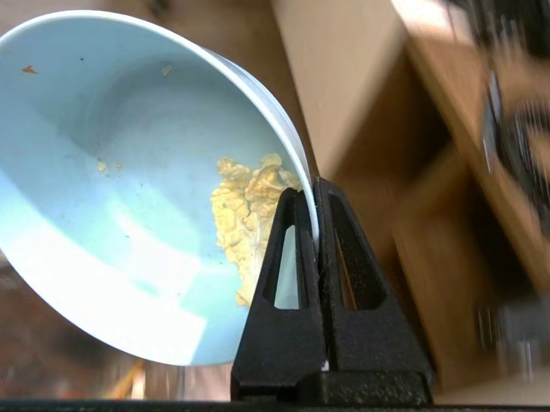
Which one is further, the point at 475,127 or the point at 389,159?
the point at 389,159

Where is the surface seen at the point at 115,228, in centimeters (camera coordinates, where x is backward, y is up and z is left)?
(-16.7, -1.0, 7.2)

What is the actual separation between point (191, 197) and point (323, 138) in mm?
563

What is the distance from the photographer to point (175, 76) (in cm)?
13.7

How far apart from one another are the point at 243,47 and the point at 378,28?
69.2 cm

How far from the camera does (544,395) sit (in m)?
0.266

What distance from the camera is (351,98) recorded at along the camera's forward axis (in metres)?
0.592

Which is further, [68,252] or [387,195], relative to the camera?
[387,195]

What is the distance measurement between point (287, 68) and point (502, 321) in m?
1.007

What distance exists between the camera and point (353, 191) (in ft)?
2.181

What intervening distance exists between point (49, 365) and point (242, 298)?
13.24 inches

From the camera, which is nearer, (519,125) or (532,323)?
(532,323)

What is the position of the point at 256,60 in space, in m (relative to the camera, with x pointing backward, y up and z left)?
(-1.085, 0.428, 0.054)

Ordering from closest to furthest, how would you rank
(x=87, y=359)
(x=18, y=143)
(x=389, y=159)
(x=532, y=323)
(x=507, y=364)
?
(x=18, y=143), (x=532, y=323), (x=507, y=364), (x=87, y=359), (x=389, y=159)

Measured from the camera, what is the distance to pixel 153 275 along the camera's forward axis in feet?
0.552

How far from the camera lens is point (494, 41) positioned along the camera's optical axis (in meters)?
0.432

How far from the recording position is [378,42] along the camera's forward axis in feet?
1.663

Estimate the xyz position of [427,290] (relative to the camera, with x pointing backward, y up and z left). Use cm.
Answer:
(-40.5, -9.4, -17.0)

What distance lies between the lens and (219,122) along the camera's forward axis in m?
0.148

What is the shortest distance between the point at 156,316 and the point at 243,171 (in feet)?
0.236

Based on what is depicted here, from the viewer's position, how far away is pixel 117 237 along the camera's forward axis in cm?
16.7

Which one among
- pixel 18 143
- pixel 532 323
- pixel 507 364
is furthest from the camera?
pixel 507 364

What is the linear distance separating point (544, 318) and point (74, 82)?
277 mm
